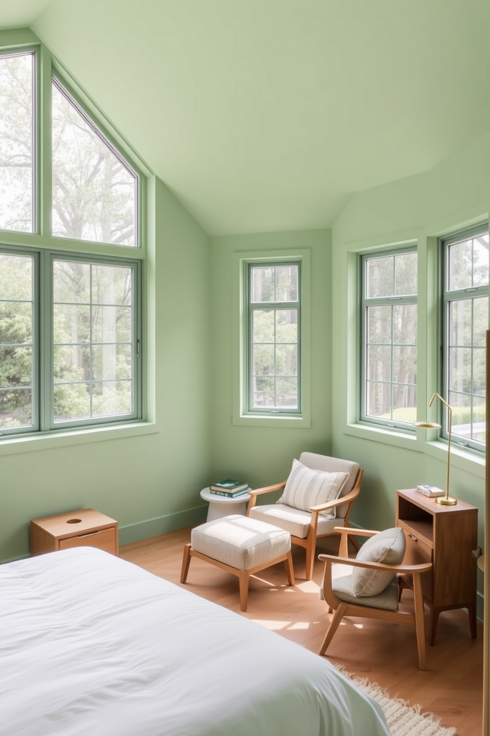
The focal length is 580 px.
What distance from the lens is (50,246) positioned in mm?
4508

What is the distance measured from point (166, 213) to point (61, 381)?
1755 millimetres

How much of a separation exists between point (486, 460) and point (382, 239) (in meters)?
2.71

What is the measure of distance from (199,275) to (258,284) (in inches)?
22.5

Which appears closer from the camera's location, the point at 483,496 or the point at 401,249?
the point at 483,496

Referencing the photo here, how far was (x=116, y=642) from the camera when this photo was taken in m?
2.05

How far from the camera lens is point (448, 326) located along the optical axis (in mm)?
4180

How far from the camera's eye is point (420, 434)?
4.27 meters

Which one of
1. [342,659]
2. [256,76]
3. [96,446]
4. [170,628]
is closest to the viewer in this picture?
[170,628]

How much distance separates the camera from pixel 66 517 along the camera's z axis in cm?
434

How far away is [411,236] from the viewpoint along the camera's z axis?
14.1 ft

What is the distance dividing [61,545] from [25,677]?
2241mm

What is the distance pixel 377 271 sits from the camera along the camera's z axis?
16.0 ft

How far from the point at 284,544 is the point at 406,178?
2819 millimetres

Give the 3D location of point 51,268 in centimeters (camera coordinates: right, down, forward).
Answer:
(-153, -79, 457)

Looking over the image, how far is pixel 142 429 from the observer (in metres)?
5.02

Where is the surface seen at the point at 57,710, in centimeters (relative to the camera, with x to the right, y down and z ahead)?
(-54, 98, 165)

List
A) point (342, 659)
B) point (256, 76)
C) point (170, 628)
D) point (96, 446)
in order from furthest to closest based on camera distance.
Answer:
point (96, 446) → point (256, 76) → point (342, 659) → point (170, 628)

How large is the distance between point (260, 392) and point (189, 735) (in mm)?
4103

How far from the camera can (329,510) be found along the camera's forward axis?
179 inches

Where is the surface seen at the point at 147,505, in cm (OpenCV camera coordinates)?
(-86, 121, 510)

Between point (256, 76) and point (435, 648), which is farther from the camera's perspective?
point (256, 76)
